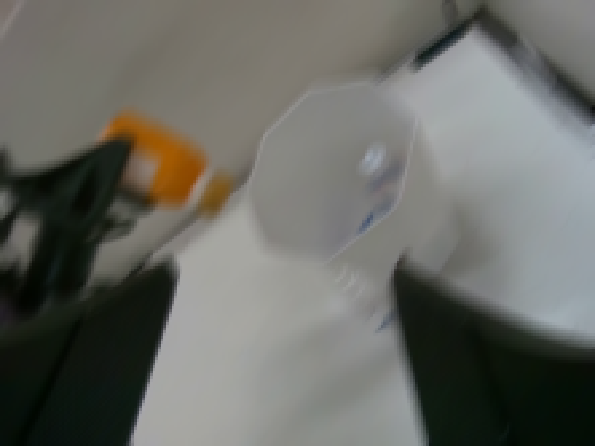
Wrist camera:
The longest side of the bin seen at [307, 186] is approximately 33 cm.
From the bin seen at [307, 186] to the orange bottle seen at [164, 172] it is 25 cm.
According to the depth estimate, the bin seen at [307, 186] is 54 cm from the camera.
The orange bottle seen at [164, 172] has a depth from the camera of 32 cm.
